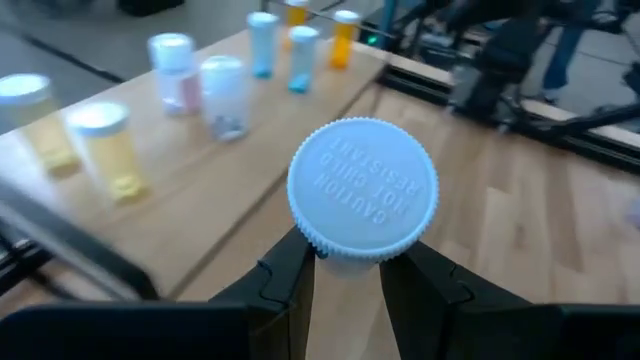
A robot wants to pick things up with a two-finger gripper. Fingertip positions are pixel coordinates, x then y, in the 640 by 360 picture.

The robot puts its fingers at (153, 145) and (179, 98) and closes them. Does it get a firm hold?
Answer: No

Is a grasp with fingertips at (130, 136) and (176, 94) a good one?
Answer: No

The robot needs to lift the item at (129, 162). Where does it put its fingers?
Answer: [[67, 164], [153, 142]]

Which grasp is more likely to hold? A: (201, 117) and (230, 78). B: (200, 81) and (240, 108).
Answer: A

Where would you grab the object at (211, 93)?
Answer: [[193, 109], [247, 87]]

